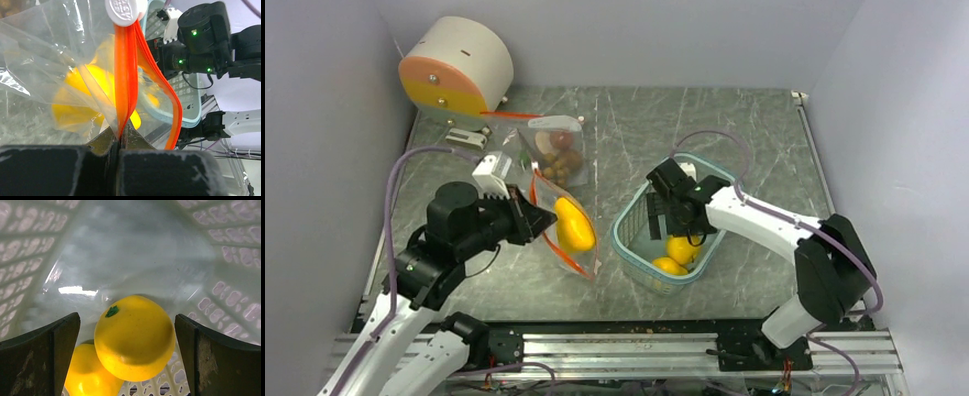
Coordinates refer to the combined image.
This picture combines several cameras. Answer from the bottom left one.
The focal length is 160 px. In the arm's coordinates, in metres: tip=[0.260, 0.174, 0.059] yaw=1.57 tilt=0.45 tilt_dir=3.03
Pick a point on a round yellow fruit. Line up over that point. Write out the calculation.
Round yellow fruit: pixel (134, 339)
Spot straight below the gripper: (130, 314)
Gap right in the image ≈ 0.003 m
Gap up in the image ≈ -0.008 m
Image right, in the arm's axes = (cos(yaw), sin(yaw)) = (cos(1.57), sin(1.57)) = (0.001, 1.000)
Image up, in the arm's axes = (-sin(yaw), cos(yaw)) = (-1.000, 0.001)
Move = gap right × image right + gap up × image up = 0.003 × (0.001, 1.000) + (-0.008) × (-1.000, 0.001) = (0.008, 0.003) m
New position = tip + move = (0.260, 0.174) + (0.008, 0.003) = (0.268, 0.177) m
Distance to move = √(0.008² + 0.003²) = 0.009 m
Already lined up (within 0.02 m)? 0.009 < 0.02, so yes
